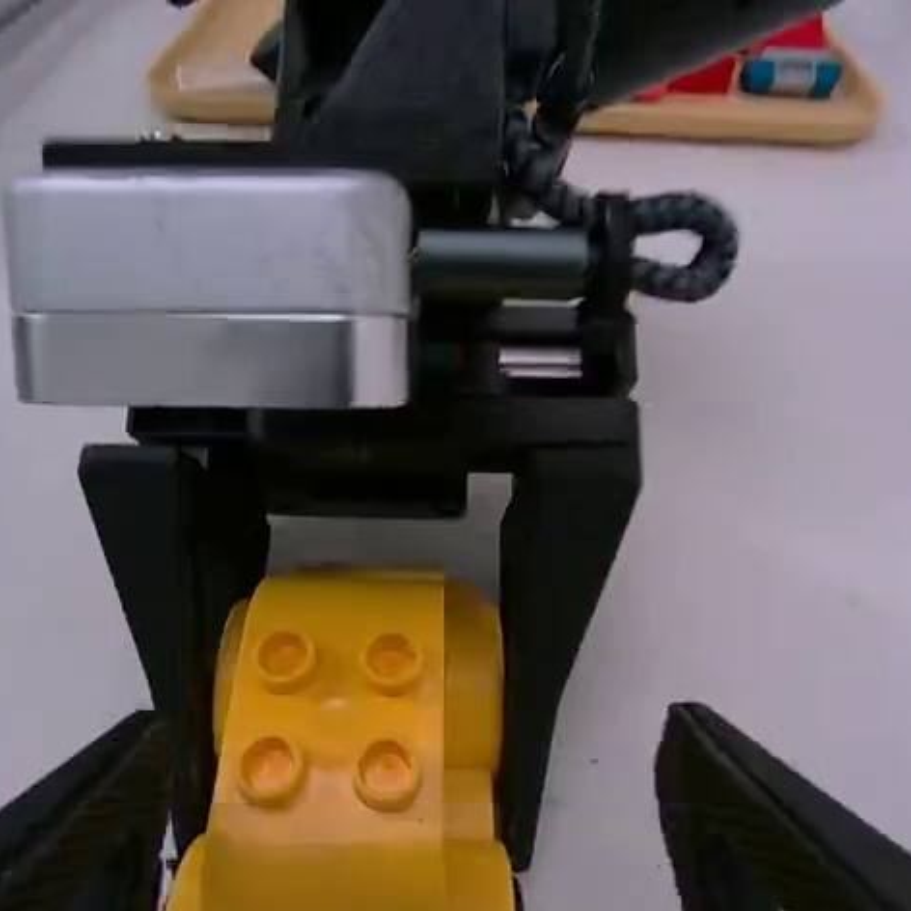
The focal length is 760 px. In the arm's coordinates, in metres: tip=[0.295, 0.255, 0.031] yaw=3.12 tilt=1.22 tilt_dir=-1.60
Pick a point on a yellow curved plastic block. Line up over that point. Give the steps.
Yellow curved plastic block: at (359, 680)
Going straight down, the gripper lands at: (419, 786)
Gap right in the picture ≈ -0.008 m
Gap up in the picture ≈ 0.016 m
Picture right, in the arm's axes = (cos(yaw), sin(yaw)) = (cos(3.12), sin(3.12)) = (-1.000, 0.022)
Picture up, in the arm's axes = (-sin(yaw), cos(yaw)) = (-0.022, -1.000)
Move = gap right × picture right + gap up × picture up = -0.008 × (-1.000, 0.022) + 0.016 × (-0.022, -1.000) = (0.008, -0.016) m
Goal = tip + move = (0.295, 0.255) + (0.008, -0.016) = (0.303, 0.239) m
Distance to move = √(0.008² + (-0.016)²) = 0.018 m
Lined up already (within 0.02 m)? 0.018 < 0.02, so yes
